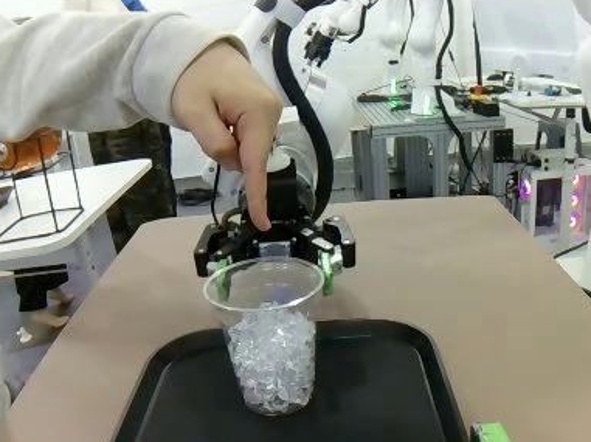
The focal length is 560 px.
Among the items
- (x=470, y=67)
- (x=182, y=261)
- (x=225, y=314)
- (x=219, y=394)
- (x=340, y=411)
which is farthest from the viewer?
(x=470, y=67)

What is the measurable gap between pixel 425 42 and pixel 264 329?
209.6cm

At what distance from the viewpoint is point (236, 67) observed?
1.327ft

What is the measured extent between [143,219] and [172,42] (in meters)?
1.959

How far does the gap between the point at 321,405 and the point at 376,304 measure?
17.4cm

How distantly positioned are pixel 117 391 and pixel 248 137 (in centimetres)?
26.4

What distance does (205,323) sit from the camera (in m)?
0.587

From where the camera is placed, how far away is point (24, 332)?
2.391m

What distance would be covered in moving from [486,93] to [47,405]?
239.5 centimetres

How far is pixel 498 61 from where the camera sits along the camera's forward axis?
2426mm

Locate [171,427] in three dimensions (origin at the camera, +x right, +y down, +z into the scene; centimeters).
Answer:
(-10.2, 16.6, 42.8)

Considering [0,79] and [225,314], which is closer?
[225,314]

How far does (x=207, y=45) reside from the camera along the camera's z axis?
405 mm

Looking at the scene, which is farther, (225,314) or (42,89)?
(42,89)

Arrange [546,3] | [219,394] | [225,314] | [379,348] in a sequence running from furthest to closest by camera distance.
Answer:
[546,3]
[379,348]
[219,394]
[225,314]

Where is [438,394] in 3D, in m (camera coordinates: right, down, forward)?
(0.113, 0.137, 0.422)

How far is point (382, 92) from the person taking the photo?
3003 mm

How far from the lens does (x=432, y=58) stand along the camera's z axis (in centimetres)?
225.7

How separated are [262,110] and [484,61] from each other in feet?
7.942

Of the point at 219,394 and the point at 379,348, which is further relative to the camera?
the point at 379,348

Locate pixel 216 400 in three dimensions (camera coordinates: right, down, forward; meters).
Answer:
(-0.068, 0.151, 0.455)

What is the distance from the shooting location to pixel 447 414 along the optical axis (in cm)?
39.5

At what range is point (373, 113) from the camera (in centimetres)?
248.3
